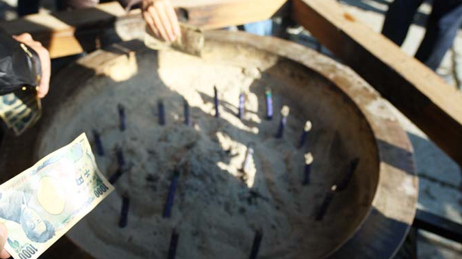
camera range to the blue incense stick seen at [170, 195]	886 millimeters
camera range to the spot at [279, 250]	850 millimeters
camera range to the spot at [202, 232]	869 millimeters
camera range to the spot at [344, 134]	953 millimeters
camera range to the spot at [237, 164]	983 millimeters
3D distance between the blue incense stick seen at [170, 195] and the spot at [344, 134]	360 millimeters
